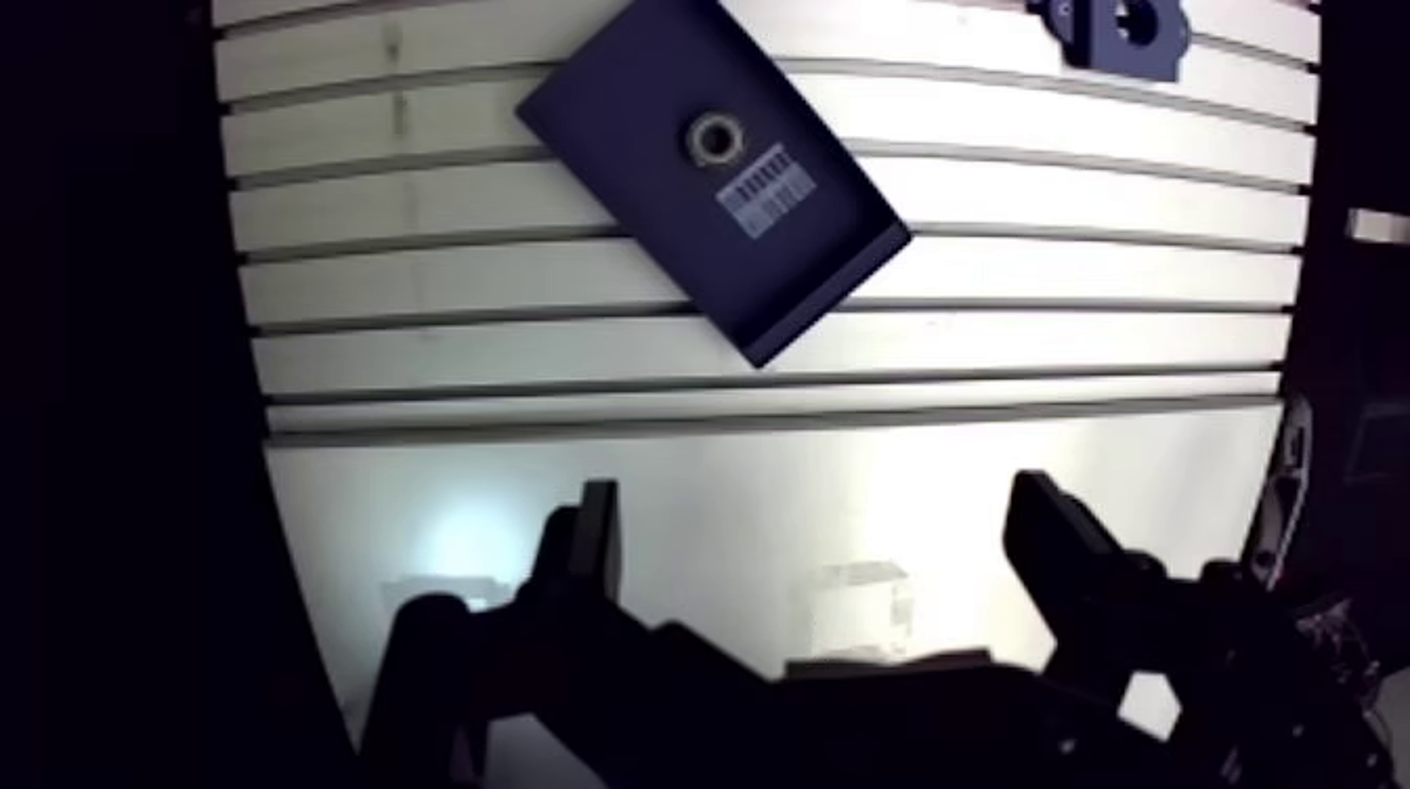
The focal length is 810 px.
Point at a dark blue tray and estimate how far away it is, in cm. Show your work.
Location: (771, 229)
Endpoints: (640, 242), (798, 95)
Size in pixels = √((798 - 640)² + (242 - 95)²) = 216 px
Physical size ≈ 12.8 cm
Distance from the camera = focal length × physical size / size in pixels = 810 × 12.8 / 216 = 48.0 cm
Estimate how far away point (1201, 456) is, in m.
0.550
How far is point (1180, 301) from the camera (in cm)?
51.8
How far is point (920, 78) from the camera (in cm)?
45.0
